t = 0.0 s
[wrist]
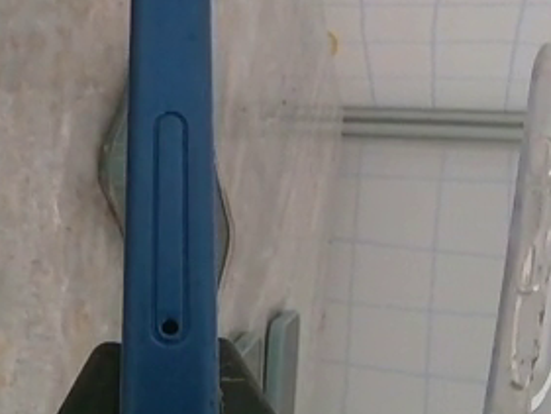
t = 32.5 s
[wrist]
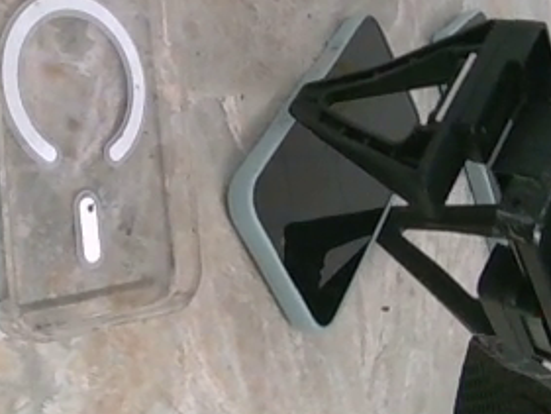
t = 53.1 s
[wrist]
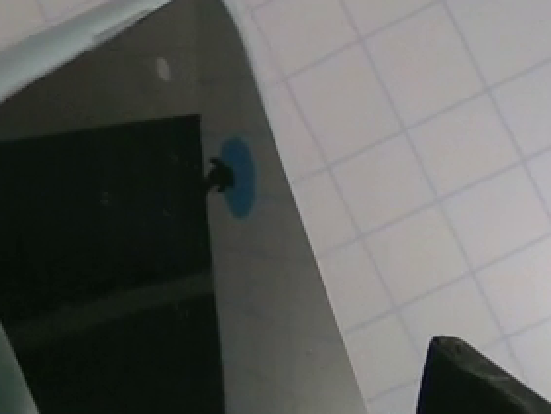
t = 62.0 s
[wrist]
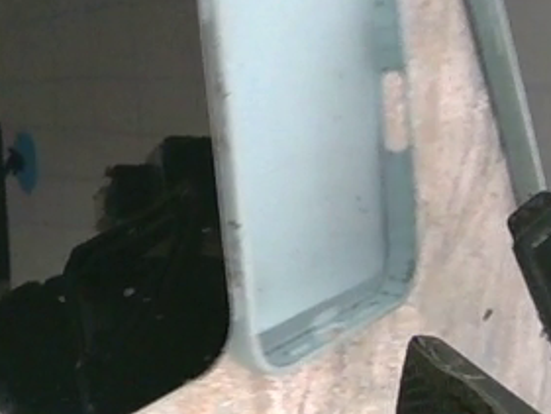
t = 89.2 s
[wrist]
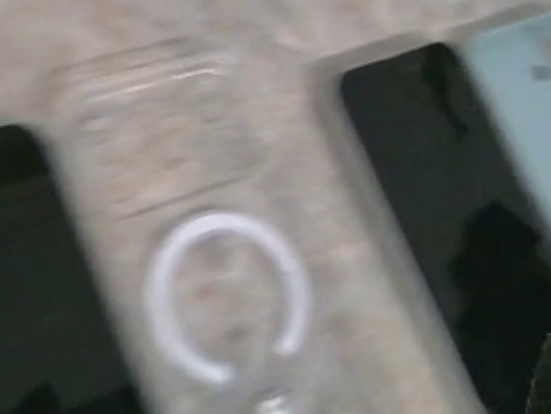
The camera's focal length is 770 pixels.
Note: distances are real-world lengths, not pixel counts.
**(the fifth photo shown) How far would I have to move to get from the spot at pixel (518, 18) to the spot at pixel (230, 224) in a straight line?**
Somewhere around 18.4 cm.

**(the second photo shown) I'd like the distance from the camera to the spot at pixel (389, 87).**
Maybe 27.4 cm.

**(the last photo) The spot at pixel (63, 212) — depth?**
Looks like 23.2 cm.

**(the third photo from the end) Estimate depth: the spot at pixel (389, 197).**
I'd estimate 68.4 cm.

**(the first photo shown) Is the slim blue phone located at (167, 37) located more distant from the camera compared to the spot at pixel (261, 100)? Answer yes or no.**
No

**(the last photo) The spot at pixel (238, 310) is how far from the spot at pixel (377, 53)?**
Roughly 12.5 cm in a straight line.

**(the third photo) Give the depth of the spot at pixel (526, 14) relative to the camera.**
That's 68.1 cm.

